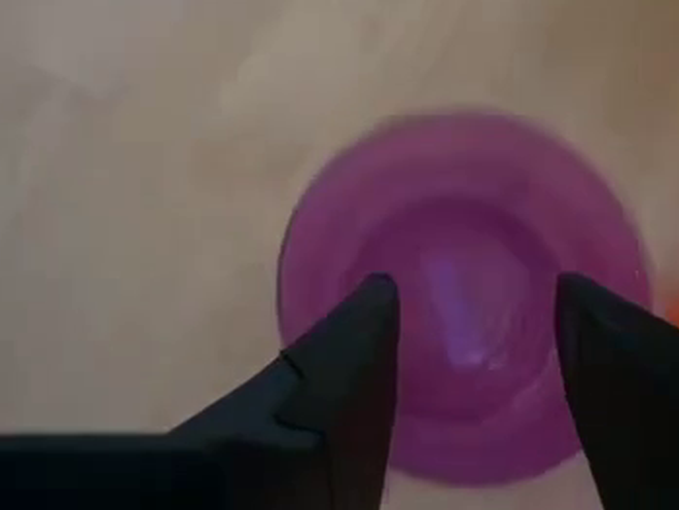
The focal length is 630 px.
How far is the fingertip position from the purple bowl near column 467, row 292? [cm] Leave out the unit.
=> 13.5
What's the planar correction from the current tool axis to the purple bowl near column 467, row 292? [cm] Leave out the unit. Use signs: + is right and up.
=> (0.6, -6.4)
